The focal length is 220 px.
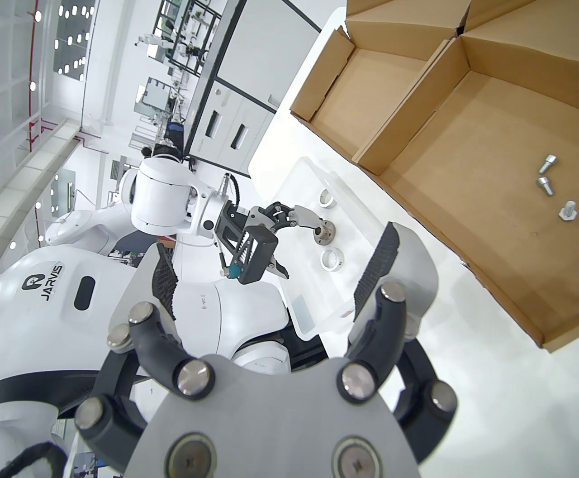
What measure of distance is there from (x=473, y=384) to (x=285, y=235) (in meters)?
0.44

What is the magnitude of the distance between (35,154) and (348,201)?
7257 millimetres

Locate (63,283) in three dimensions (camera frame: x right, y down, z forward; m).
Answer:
(-0.361, 0.089, 0.356)

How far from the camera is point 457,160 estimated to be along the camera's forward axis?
28.9cm

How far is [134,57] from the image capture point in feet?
14.15

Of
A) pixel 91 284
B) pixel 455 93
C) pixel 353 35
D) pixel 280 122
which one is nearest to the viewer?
pixel 455 93

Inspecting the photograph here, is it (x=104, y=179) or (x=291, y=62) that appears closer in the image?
(x=291, y=62)

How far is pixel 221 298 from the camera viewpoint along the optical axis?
526mm

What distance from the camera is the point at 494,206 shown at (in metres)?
0.25

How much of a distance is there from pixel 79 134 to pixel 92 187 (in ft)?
4.38

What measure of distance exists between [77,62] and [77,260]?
665.1 centimetres

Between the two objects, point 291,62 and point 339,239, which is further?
point 291,62

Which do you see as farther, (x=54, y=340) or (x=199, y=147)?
(x=199, y=147)

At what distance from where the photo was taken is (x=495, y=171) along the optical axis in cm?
25.0

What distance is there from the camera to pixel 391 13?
0.38m

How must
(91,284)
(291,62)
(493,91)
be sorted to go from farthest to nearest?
(291,62), (91,284), (493,91)

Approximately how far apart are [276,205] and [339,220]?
0.18 metres

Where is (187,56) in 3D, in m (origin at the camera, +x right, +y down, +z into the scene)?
(-1.360, -2.705, 3.243)

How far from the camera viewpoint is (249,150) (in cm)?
108.5

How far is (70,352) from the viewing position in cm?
30.7

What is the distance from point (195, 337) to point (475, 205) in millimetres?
540

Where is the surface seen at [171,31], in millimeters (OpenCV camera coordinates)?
(-1807, -3472, 3558)

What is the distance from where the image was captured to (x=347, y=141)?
1.554ft
